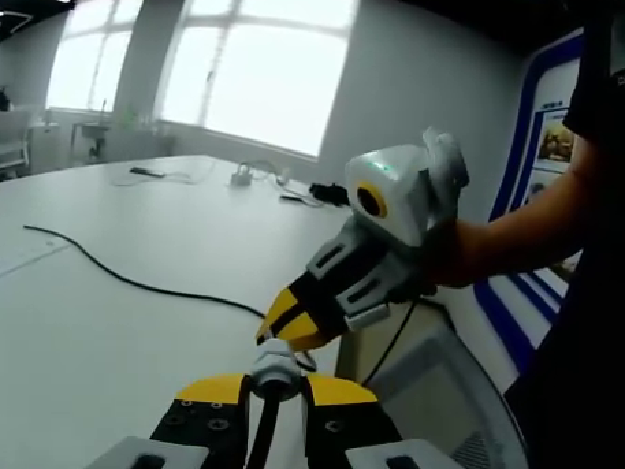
Operator: need distance the gland at pixel (272, 367) to the spot at (342, 56)
1) 2.59 m 2) 1.22 m 3) 5.51 m 4) 11.70 m
Robot: 1
Operator: How far does the gland at pixel (272, 367) lie from the point of view of this shot?
1) 0.08 m 2) 0.11 m
Robot: 2
Operator: Camera distance of the spot at (404, 95)?
1) 4.14 m 2) 2.11 m 3) 16.00 m 4) 8.14 m
Robot: 2
Operator: Please identify which of the spot at (157, 376) and the spot at (342, 56) is nearest the camera.
1) the spot at (342, 56) 2) the spot at (157, 376)
Robot: 2
Operator: Who's closer to the camera, the spot at (354, 349) or the spot at (486, 439)?
1) the spot at (354, 349) 2) the spot at (486, 439)
Robot: 2
Operator: The spot at (486, 439) to the spot at (354, 349), how far?
1) 0.98 m 2) 1.66 m
Robot: 2
